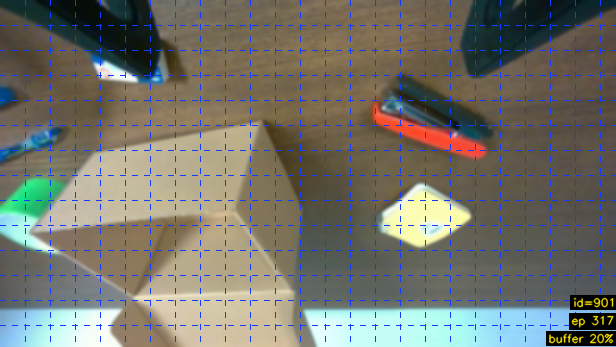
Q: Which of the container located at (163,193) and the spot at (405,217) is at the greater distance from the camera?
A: The spot at (405,217)
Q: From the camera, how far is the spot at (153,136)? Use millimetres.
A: Approx. 308 mm
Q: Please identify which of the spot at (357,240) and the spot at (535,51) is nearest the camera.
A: The spot at (535,51)
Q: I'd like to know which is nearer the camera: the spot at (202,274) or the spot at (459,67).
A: The spot at (459,67)
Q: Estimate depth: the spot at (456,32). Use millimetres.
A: Approx. 217 mm
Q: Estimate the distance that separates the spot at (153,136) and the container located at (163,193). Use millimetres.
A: Approx. 89 mm
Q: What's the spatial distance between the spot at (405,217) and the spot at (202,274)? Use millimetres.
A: Approx. 233 mm
